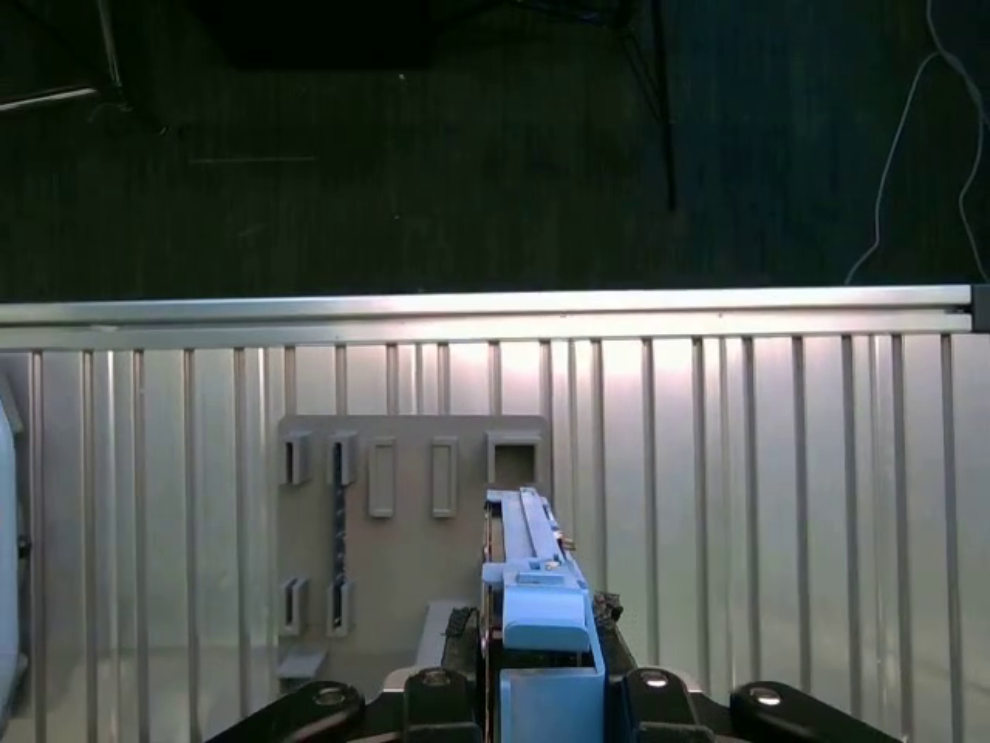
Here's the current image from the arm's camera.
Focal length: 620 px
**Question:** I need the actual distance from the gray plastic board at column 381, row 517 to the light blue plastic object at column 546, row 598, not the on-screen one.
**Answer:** They're about 34.2cm apart.

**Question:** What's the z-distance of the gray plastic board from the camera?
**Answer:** Estimated at 46.2cm.

